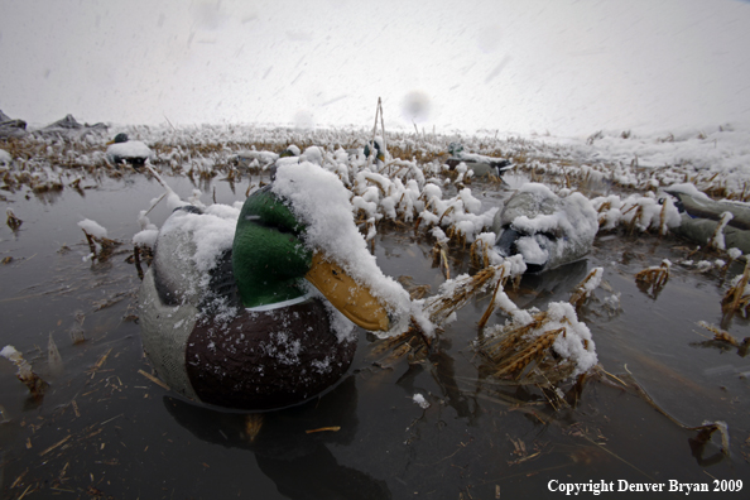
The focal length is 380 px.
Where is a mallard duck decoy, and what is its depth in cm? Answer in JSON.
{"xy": [250, 311], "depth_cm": 41.1}
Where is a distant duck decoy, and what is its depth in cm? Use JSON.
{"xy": [546, 227], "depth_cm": 76.7}
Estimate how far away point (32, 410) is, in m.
0.41
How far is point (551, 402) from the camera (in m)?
0.42
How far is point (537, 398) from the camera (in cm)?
43.8
